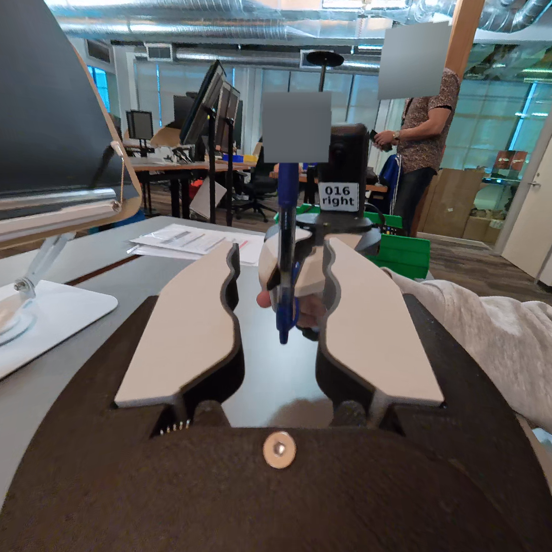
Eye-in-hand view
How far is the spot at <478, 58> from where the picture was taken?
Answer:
about 398.6 cm
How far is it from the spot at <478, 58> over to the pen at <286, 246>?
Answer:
about 598.9 cm
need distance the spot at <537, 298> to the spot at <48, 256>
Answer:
about 317.7 cm
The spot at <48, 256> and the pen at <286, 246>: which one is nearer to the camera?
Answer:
the pen at <286, 246>
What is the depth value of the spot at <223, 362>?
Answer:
about 7.2 cm
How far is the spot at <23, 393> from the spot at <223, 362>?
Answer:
about 28.5 cm
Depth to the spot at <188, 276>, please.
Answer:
about 10.2 cm
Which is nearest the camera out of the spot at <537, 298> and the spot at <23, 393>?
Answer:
the spot at <23, 393>
